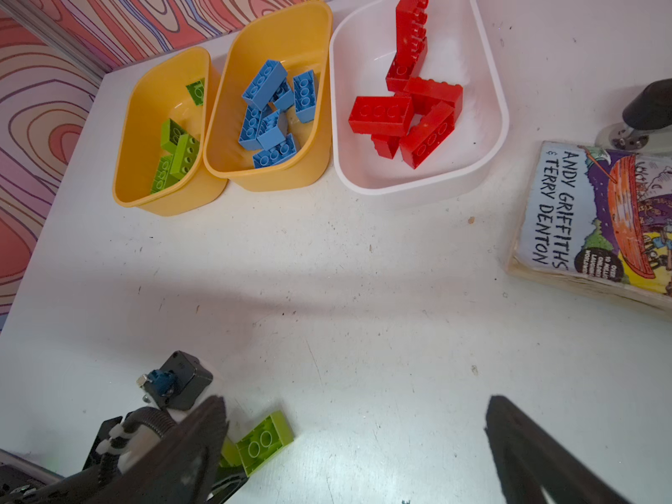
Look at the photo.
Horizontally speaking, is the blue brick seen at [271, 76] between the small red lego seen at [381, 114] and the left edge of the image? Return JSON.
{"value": "yes"}
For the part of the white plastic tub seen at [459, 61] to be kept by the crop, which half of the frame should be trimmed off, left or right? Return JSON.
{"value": "left"}
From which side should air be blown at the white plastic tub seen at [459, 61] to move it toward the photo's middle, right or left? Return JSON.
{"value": "right"}
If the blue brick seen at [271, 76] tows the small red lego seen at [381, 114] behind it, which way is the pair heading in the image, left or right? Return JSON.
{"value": "left"}
